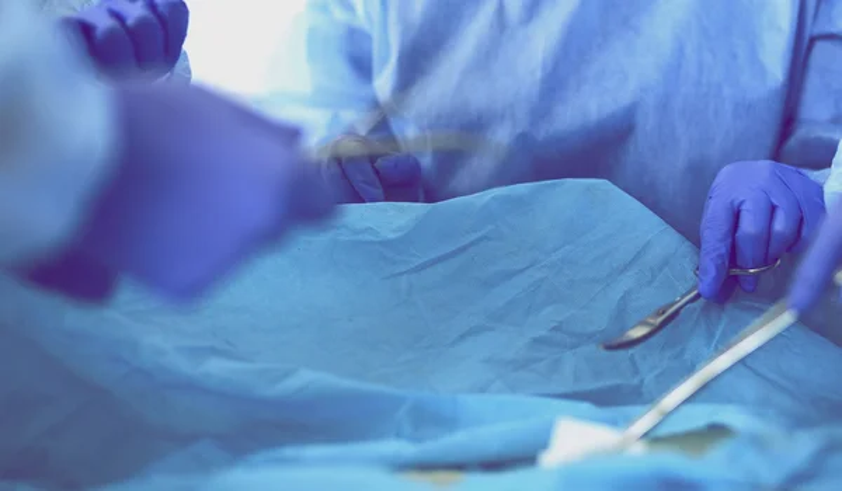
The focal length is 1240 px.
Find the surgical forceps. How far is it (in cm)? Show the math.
Pixel: (670, 313)
Endpoints: (602, 348), (779, 260)
Span in pixels = sqrt((779 - 602)**2 + (348 - 260)**2) = 198 px
Physical span ~ 14.0 cm
Depth = focal length * physical span / span in pixels = 1240 * 14.0 / 198 = 87.7 cm
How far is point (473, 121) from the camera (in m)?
1.12
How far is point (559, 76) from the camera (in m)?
1.09
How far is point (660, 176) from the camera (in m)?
1.09
